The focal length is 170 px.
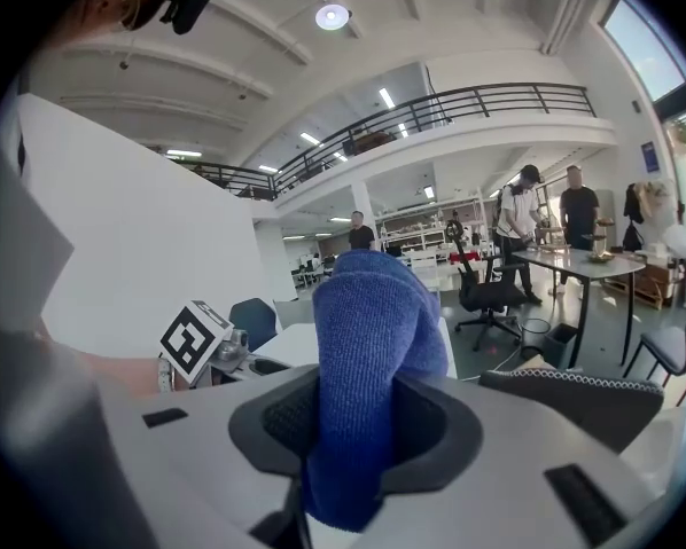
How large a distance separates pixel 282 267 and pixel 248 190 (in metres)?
2.655

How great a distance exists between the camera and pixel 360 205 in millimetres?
3164

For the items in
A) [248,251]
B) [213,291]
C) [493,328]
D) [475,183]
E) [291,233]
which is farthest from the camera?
[291,233]

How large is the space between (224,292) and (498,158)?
5040 mm

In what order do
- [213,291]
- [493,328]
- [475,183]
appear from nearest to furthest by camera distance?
1. [493,328]
2. [213,291]
3. [475,183]

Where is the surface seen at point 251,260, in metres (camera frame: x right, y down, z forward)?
(-1.219, -0.188, 2.194)

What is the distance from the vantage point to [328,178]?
3.257 metres

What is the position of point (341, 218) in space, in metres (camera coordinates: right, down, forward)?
(-0.070, -1.888, 5.685)

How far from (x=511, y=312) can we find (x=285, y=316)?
409.4cm

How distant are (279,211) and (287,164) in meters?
1.230

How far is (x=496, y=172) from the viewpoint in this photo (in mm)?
2897

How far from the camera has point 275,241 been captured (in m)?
5.631

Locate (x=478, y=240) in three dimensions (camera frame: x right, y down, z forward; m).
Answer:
(2.240, -0.593, 2.373)

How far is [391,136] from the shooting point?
3012mm

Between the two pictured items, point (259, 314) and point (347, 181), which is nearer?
point (259, 314)

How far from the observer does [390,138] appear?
3020mm

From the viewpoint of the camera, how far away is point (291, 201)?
3.942 m

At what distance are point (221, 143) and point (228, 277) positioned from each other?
6185mm

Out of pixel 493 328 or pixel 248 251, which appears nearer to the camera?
pixel 493 328

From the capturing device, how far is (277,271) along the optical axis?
5586mm

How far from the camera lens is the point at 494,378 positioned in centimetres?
23.4

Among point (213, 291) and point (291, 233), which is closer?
point (213, 291)

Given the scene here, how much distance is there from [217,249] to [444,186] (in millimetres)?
5000
